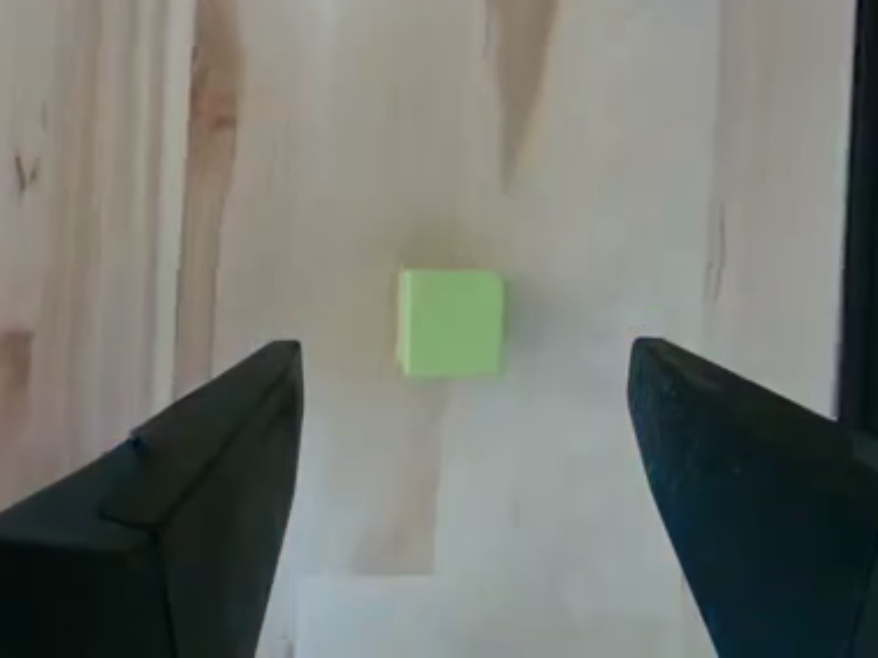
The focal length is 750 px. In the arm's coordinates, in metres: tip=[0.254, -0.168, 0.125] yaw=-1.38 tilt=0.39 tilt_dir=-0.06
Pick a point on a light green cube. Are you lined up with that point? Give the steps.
Light green cube: at (452, 300)
Spot straight below the gripper: (398, 319)
Gap right in the image ≈ 0.019 m
Gap up in the image ≈ 0.007 m
Image right, in the arm's axes = (cos(yaw), sin(yaw)) = (cos(-1.38), sin(-1.38)) = (0.190, -0.982)
Image up, in the arm's axes = (-sin(yaw), cos(yaw)) = (0.982, 0.190)
Move = gap right · image right + gap up · image up = 0.019 · (0.190, -0.982) + 0.007 · (0.982, 0.190) = (0.010, -0.017) m
Goal = tip + move = (0.254, -0.168) + (0.010, -0.017) = (0.264, -0.185) m
Distance to move = √(0.010² + (-0.017)²) = 0.01972 m
Lined up (within 0.02 m)? 0.01972 < 0.02, so yes
